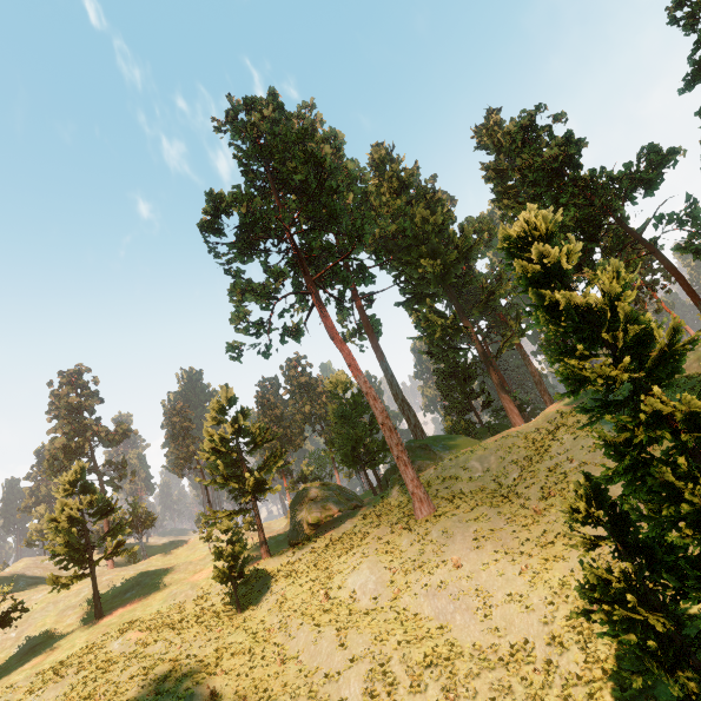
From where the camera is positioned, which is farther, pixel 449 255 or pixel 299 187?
pixel 449 255

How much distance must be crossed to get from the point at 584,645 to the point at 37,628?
47.2 meters

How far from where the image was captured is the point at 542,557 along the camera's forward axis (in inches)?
823

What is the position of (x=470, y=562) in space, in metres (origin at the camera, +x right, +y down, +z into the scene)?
(7.23, 12.71, 22.51)

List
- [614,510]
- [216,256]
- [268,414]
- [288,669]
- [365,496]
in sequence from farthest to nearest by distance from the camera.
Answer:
[268,414] > [365,496] > [216,256] > [288,669] > [614,510]

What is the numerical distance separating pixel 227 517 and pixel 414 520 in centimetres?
1611

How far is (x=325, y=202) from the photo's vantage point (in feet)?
134

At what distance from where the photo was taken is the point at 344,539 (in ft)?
104

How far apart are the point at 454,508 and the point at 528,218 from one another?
22970 millimetres

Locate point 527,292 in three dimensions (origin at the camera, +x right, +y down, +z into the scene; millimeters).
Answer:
(5385, -1773, 11406)

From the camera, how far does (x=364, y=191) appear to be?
5509 centimetres

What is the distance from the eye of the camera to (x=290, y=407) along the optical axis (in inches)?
2884

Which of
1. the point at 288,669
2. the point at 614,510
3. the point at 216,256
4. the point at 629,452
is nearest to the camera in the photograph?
the point at 629,452

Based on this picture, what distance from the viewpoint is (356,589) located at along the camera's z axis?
2390 centimetres

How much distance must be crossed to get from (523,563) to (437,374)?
4292 centimetres

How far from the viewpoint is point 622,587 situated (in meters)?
10.6

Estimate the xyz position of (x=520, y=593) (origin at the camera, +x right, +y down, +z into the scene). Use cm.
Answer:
(886, 1264, 1950)

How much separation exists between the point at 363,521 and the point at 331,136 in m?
50.8

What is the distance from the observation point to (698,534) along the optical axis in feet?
26.0

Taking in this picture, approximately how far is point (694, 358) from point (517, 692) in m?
29.6

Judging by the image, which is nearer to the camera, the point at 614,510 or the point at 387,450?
the point at 614,510

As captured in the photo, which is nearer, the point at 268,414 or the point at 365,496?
the point at 365,496

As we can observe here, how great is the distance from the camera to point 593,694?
46.2 ft
